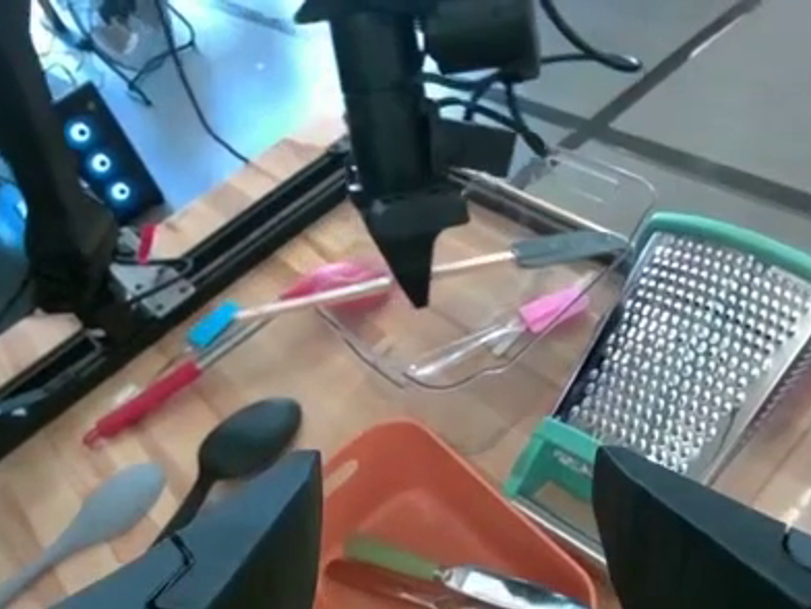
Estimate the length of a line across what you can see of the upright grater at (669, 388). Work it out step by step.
Real size ≈ 11.3 cm
Edge pixels: (590, 346), (752, 433)
Apparent size = √((752 - 590)² + (433 - 346)²) = 184 px
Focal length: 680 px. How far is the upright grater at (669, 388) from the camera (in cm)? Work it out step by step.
Depth = focal length × real size / apparent size = 680 × 11.3 / 184 = 41.8 cm
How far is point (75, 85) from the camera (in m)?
2.17
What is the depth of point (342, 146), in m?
0.83
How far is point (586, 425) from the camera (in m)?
0.43
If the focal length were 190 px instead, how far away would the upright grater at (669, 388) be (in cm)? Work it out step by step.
Depth = focal length × real size / apparent size = 190 × 11.3 / 184 = 11.7 cm
